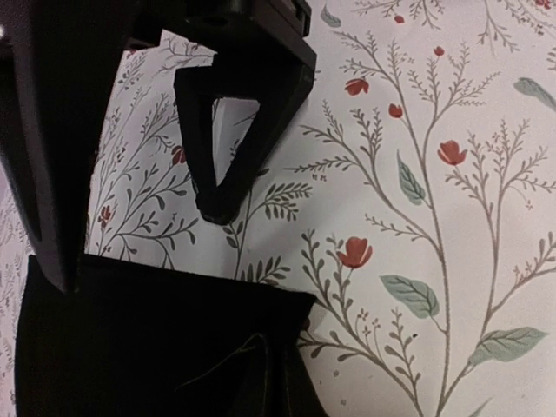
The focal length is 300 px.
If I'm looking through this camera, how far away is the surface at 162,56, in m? ~0.235 m
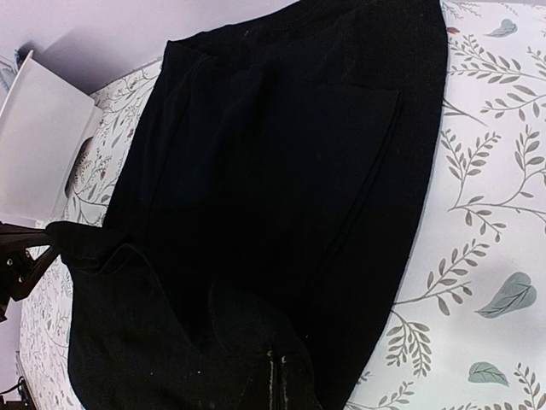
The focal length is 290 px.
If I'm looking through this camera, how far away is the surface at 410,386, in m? ~0.115 m
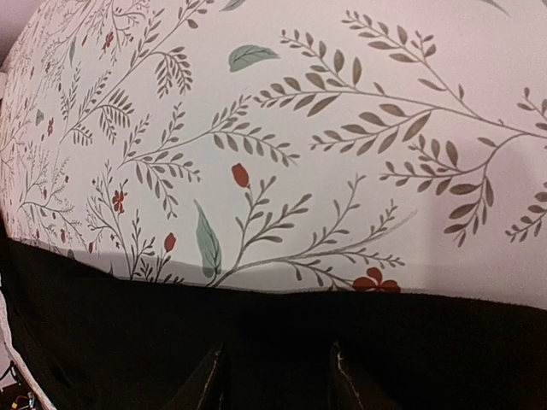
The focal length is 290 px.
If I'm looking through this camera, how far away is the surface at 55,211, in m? ~0.197 m
